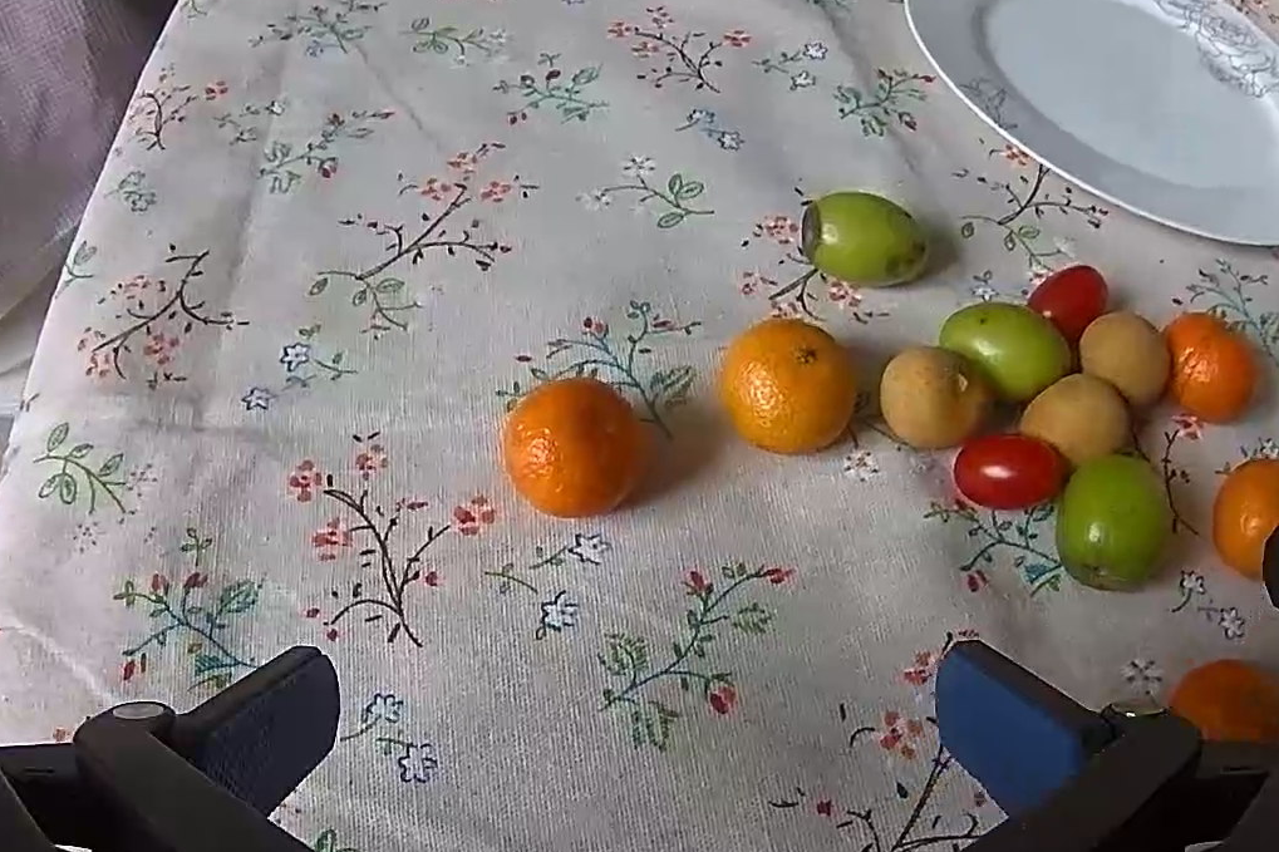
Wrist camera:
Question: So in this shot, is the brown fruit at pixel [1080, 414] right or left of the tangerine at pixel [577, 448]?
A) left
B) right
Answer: B

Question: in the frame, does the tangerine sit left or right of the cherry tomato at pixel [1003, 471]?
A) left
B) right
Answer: A

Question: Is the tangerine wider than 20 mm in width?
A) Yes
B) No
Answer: A

